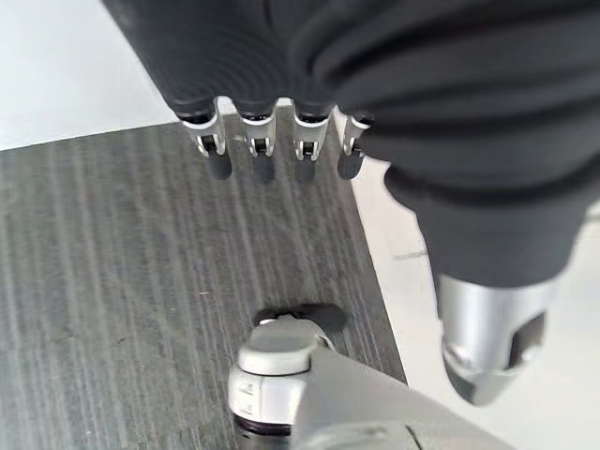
How far off is the spot at pixel column 41, row 347 from whoever took this picture?
=> 56.4 cm
the spot at pixel column 442, row 303 further from lens than the spot at pixel column 468, row 155
=> yes
So which is further, the spot at pixel column 523, row 153 or the spot at pixel column 44, row 375?
=> the spot at pixel column 44, row 375
How far is it from the spot at pixel column 202, row 408 over to the spot at pixel column 44, row 375?
=> 31.2 cm
The spot at pixel column 442, row 303 is how far from the spot at pixel column 468, row 155?
=> 5.1 cm
What's the range from the camera to the spot at pixel column 202, row 408?
=> 57.2 cm
How distant is the spot at pixel column 523, row 153 from the spot at pixel column 41, row 347?
=> 79.0 cm
